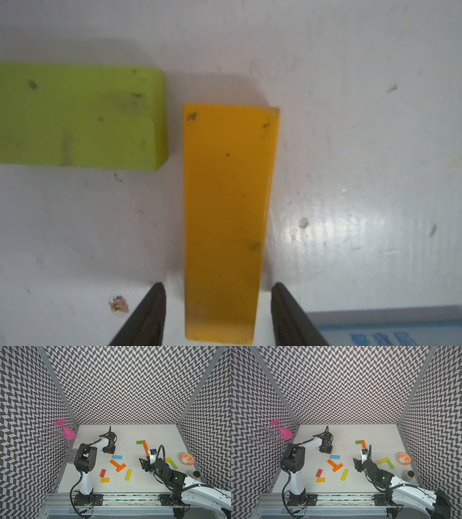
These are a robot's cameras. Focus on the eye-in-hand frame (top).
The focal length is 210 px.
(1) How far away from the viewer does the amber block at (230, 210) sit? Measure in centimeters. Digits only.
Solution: 7.0
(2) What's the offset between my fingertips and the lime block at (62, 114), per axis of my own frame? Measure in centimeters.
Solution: left by 4.5, up by 7.2 and forward by 0.3
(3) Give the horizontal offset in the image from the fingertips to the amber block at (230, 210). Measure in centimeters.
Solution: right by 0.7
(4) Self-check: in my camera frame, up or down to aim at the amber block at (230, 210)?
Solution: up
